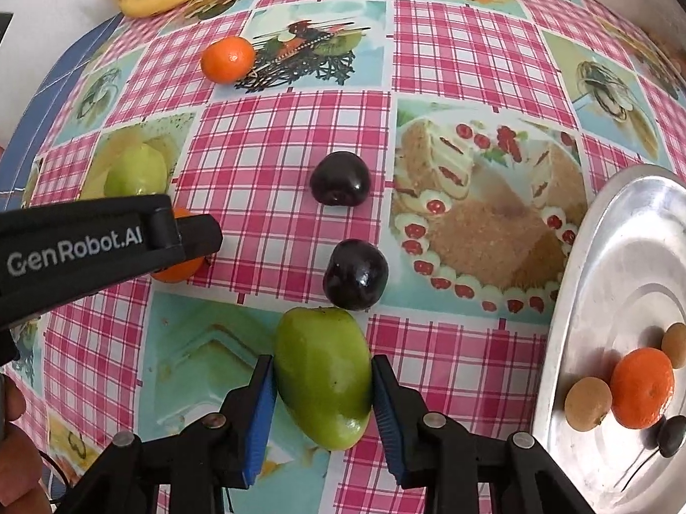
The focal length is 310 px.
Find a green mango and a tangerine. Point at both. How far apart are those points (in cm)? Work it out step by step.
Green mango: pixel (322, 357), depth ≈ 10.1 cm
Tangerine: pixel (228, 59), depth ≈ 14.6 cm
Offset in the image plane ≈ 17.5 cm
Depth offset = 14.6 − 10.1 = 4.5 cm
Distance = √(offset in the image plane² + depth offset²) = √(17.5² + 4.5²) = 18.1 cm
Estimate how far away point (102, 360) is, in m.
0.157
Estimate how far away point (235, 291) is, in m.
0.145
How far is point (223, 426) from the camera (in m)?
0.073
